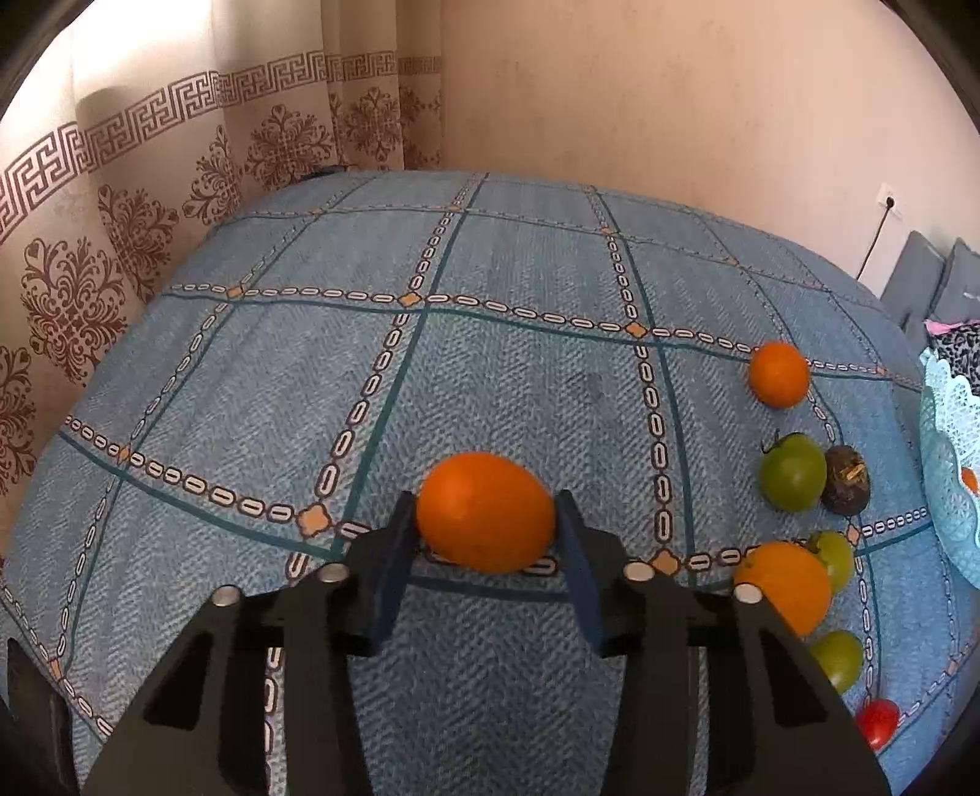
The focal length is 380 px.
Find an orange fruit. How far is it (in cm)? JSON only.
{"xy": [484, 512], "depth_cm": 9.7}
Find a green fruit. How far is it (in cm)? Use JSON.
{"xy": [794, 465], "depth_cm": 11.6}
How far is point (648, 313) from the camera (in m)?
0.207
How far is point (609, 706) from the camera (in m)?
0.086
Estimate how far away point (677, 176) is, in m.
0.816
